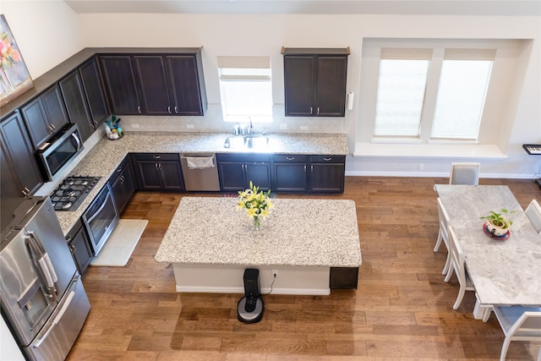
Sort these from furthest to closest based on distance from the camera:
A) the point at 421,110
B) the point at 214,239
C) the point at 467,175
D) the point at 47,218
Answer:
the point at 421,110, the point at 467,175, the point at 214,239, the point at 47,218

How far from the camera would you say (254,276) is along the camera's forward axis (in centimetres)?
504

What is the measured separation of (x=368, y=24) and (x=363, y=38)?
305mm

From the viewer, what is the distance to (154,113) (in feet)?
23.2

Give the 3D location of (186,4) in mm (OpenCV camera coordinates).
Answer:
(-1251, -2615, 6188)

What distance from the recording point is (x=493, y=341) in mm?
4695

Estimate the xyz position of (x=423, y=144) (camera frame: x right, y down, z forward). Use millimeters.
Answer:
(2791, -665, 7609)

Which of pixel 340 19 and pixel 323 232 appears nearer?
pixel 323 232

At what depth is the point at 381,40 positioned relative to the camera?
22.0 feet

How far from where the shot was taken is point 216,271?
524 centimetres

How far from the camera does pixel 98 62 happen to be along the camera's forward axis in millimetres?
6645

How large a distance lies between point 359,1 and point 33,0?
446cm

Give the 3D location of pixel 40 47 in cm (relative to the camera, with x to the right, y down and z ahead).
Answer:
(-321, -185, 579)

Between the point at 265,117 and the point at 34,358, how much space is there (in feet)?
16.0

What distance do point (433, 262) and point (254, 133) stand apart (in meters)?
3.55

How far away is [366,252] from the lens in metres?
6.00

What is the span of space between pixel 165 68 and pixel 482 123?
552 centimetres

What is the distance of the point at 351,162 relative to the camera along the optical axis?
7.64 m

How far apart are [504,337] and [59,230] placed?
513cm

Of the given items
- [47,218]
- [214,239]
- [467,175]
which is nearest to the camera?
[47,218]

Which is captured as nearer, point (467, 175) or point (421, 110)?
point (467, 175)

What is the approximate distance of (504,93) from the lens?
7.05 meters

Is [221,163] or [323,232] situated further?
[221,163]
